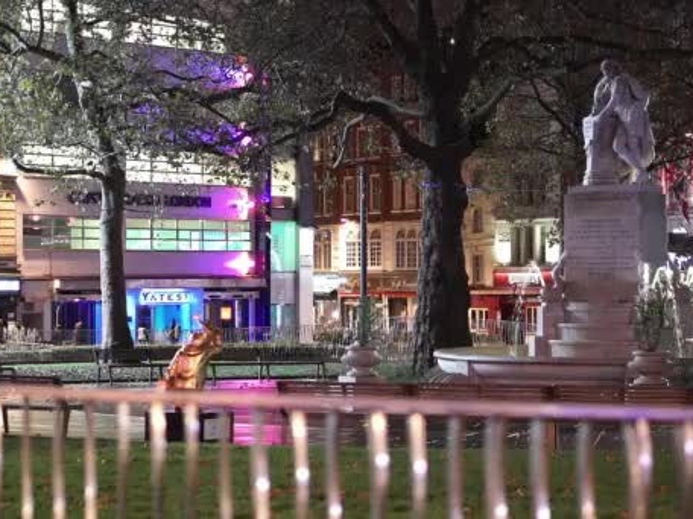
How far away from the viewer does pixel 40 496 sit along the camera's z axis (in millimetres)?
11382

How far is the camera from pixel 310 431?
18041mm

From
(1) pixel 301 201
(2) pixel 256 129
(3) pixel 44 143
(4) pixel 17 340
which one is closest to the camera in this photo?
(2) pixel 256 129

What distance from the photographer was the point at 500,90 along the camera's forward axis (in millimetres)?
27581

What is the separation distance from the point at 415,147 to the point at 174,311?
3789cm

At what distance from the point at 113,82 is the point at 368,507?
2260 centimetres

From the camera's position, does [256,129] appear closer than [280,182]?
Yes

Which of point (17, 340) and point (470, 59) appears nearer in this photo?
point (470, 59)

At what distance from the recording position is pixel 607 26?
32312 mm

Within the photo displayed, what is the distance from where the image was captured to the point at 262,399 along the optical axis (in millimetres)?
5494

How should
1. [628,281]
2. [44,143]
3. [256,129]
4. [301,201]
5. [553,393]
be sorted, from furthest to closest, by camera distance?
[301,201] → [44,143] → [256,129] → [628,281] → [553,393]

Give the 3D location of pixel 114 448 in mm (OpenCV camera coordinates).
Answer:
(-2613, 2133, 15195)

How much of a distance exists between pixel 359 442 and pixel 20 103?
2142 centimetres

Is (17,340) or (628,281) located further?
(17,340)

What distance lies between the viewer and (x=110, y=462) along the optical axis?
44.8ft

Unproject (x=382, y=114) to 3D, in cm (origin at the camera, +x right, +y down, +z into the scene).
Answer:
(71, -289, 2697)

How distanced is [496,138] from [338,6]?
919 inches

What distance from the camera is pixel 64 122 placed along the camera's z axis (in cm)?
3614

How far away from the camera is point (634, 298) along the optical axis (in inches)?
923

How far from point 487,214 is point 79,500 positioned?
68.6 metres

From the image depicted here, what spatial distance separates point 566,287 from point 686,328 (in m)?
3.16

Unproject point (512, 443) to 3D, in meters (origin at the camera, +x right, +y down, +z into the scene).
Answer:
(2.00, 2.22, 16.29)

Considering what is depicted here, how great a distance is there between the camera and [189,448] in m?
6.08
